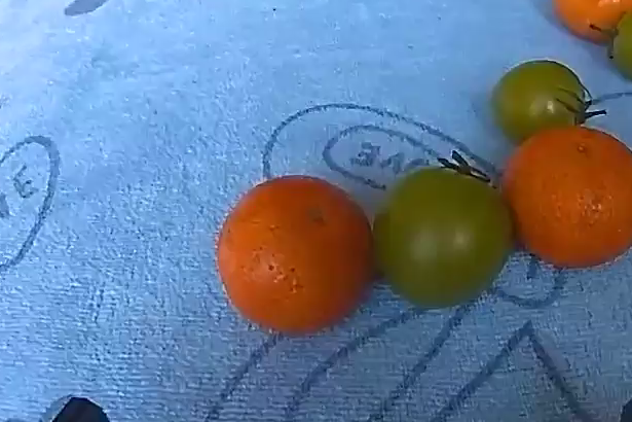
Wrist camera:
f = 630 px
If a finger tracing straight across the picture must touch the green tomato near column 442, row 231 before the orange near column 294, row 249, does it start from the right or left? Right.
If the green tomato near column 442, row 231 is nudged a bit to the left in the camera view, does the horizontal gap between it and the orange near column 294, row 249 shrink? Yes.
